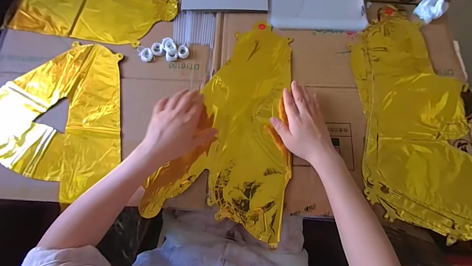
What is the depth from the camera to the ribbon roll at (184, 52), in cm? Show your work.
Opposite edges: (183, 44), (183, 58)
Actual size across the line of sight: about 3.0 cm
Apparent size = 58 - 44 = 14 px
Focal length: about 230 px
Distance = focal length * actual size / apparent size = 230 * 3.0 / 14 = 49.3 cm
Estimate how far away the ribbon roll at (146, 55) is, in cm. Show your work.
Opposite edges: (138, 55), (153, 55)
Actual size across the line of sight: about 3.1 cm
Apparent size = 153 - 138 = 15 px
Distance = focal length * actual size / apparent size = 230 * 3.1 / 15 = 47.5 cm
